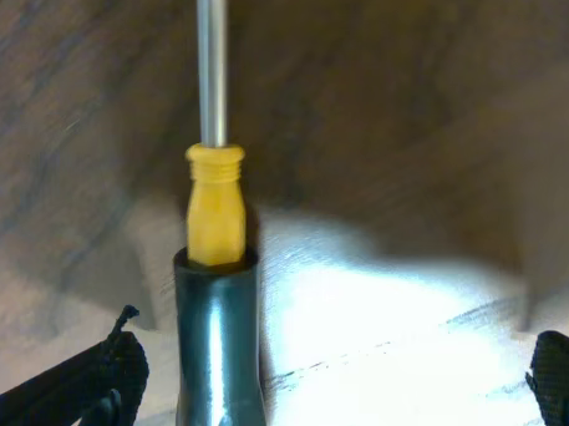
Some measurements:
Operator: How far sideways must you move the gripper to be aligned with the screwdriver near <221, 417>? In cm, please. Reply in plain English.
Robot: The lateral offset of the screwdriver near <221, 417> from the gripper fingertips is 2.5cm to the left.
